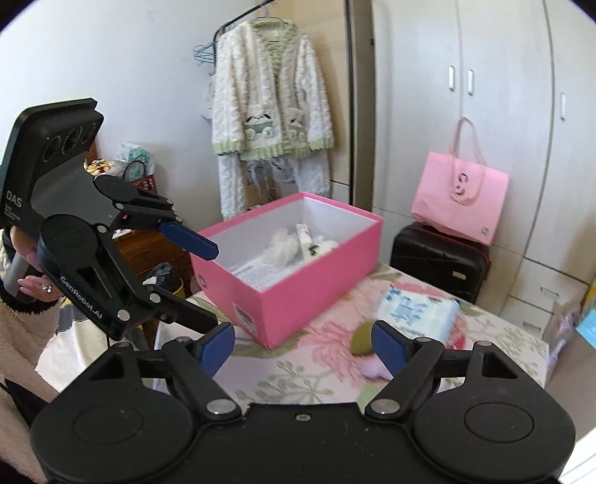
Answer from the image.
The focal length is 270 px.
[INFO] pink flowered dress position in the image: Not found
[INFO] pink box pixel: <309, 283>
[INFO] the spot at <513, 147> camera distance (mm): 689
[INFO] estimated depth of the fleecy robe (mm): 1006
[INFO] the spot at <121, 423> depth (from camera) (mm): 44
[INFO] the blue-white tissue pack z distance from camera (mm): 357
